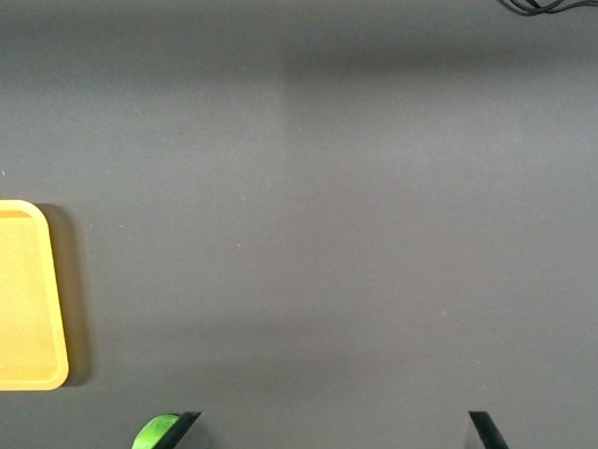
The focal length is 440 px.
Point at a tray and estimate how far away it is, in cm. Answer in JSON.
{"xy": [41, 366], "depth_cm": 64.0}
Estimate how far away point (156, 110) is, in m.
0.570
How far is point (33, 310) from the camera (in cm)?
62.5
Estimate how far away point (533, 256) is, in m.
0.584
